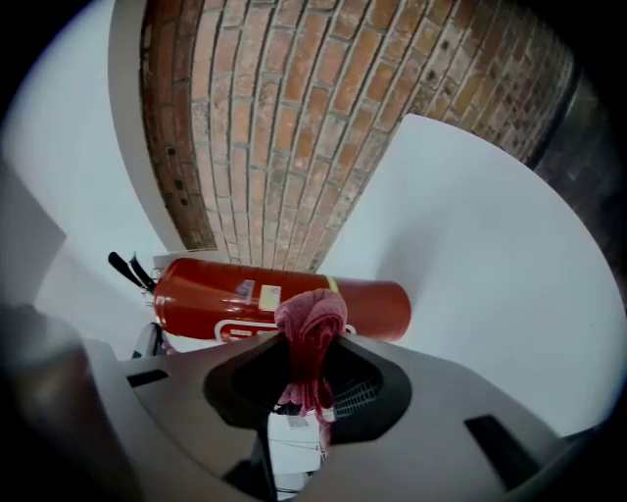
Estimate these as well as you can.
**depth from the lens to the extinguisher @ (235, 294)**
6.7 in.

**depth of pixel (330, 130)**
12.0 in.

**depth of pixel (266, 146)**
13.2 in.

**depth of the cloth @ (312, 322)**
3.7 in.

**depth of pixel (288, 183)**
16.8 in.

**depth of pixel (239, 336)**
6.5 in.

